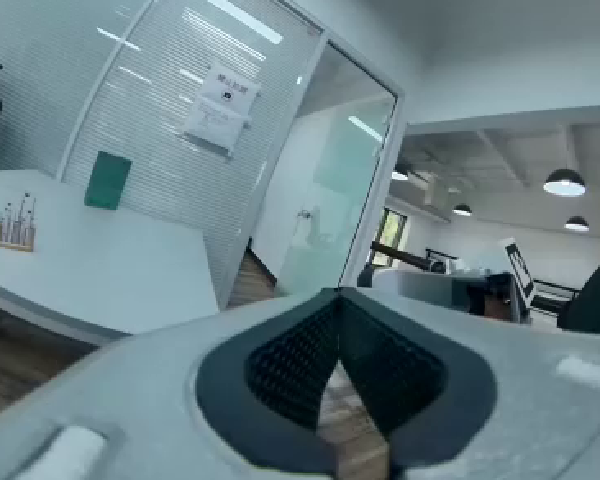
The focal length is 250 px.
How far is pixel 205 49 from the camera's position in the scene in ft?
3.857

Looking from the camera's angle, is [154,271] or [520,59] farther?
[520,59]

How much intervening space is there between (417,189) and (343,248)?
3616 mm

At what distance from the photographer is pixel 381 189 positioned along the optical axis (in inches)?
80.32

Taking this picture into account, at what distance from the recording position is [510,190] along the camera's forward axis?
427.3 cm

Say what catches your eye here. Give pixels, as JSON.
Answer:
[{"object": "holder", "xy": [18, 230]}]

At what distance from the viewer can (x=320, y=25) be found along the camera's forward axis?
53.74 inches

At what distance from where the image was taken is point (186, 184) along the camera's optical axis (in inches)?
54.60

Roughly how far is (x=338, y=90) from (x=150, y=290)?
1800mm

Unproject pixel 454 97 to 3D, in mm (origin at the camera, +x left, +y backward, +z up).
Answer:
(-1350, -1640, 1194)

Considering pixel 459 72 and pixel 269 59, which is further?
pixel 459 72

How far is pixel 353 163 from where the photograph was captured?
6.352ft

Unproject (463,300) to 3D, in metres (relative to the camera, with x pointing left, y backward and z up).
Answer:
(-0.115, -0.162, -0.051)

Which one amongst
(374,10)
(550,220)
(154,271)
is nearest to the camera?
(154,271)

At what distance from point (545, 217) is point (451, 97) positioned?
4.258m

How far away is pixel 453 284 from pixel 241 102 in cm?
156.0

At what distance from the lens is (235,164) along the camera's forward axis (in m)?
1.473

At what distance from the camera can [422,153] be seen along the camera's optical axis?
4.554 meters
